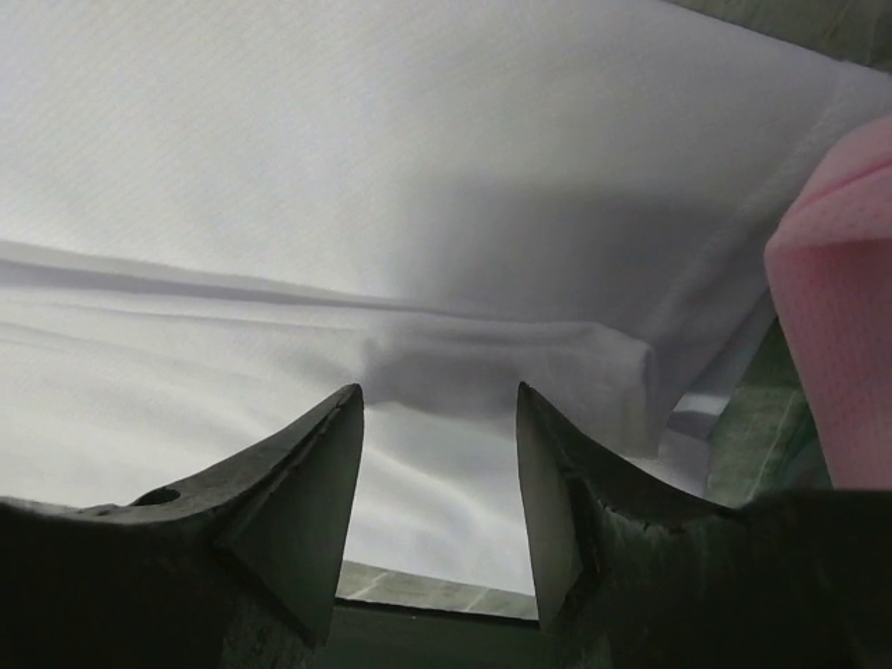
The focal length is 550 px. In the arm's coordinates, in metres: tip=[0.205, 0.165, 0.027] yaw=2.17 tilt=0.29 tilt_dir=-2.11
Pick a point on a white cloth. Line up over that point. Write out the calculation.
White cloth: at (271, 202)
Where the gripper would land: (446, 363)
Error right in the image ≈ -0.044 m
Error up in the image ≈ 0.048 m
Image right, in the arm's axes = (cos(yaw), sin(yaw)) = (cos(2.17), sin(2.17)) = (-0.564, 0.826)
Image up, in the arm's axes = (-sin(yaw), cos(yaw)) = (-0.826, -0.564)
Move = error right × image right + error up × image up = -0.044 × (-0.564, 0.826) + 0.048 × (-0.826, -0.564) = (-0.015, -0.063) m
Goal = tip + move = (0.205, 0.165) + (-0.015, -0.063) = (0.190, 0.102) m
Distance to move = √((-0.015)² + (-0.063)²) = 0.065 m
Lined up already (within 0.02 m)? 0.065 ≥ 0.02, so no
